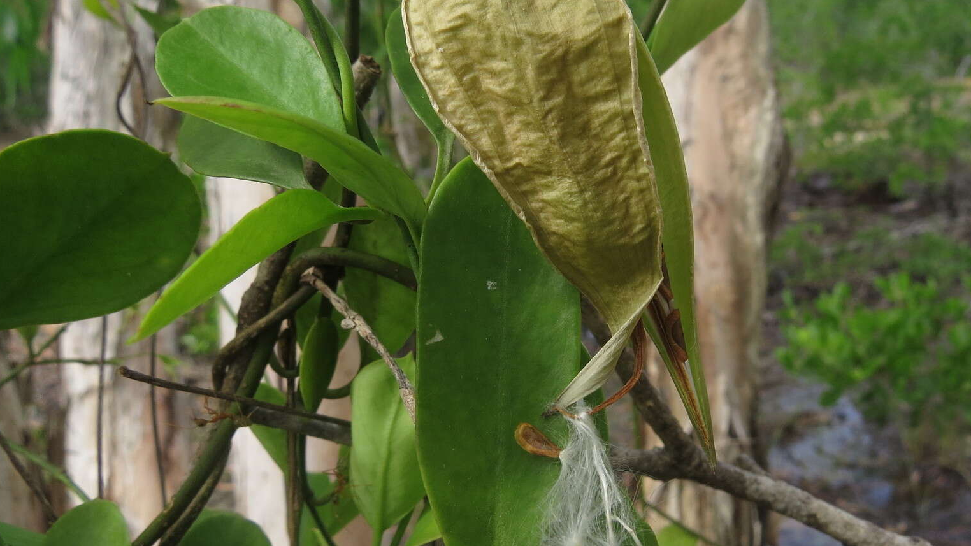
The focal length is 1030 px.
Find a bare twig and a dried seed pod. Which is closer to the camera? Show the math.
Bare twig: pixel (367, 337), depth ≈ 16.7 cm
Dried seed pod: pixel (539, 75), depth ≈ 13.6 cm
Comparison: 13.6 < 16.7
Closer to the camera: dried seed pod
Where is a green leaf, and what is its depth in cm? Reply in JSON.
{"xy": [486, 379], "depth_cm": 14.9}
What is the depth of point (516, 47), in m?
0.136
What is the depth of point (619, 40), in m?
0.135
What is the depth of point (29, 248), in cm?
15.2
